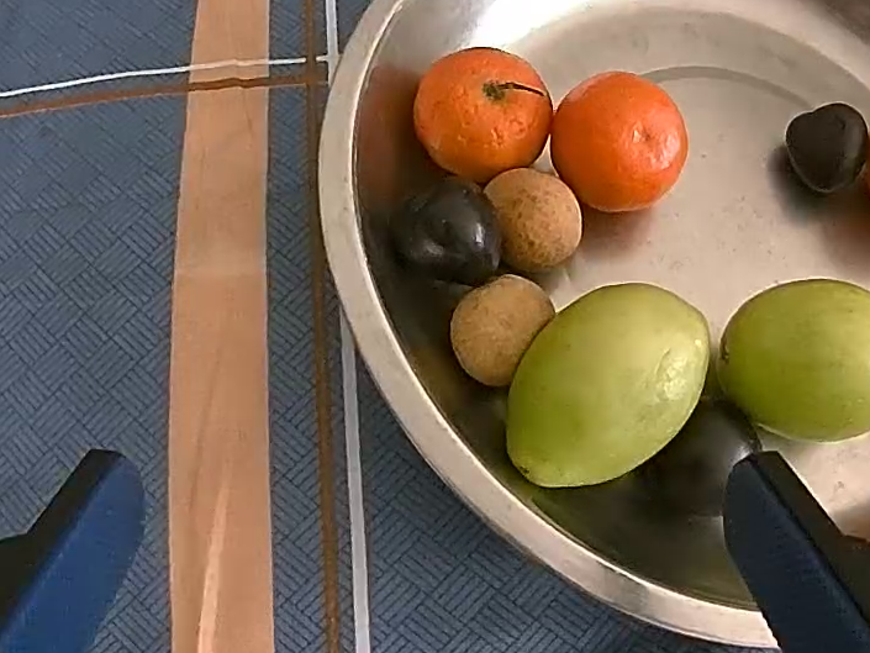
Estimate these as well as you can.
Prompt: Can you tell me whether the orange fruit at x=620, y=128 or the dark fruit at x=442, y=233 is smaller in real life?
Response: the dark fruit

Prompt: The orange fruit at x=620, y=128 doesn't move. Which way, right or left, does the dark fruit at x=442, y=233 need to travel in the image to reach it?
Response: right

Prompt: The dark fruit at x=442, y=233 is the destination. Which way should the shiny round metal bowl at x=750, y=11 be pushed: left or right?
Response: left

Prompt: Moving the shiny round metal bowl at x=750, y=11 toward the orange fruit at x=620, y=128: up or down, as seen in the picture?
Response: down

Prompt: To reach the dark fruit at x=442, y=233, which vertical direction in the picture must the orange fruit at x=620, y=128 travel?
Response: down

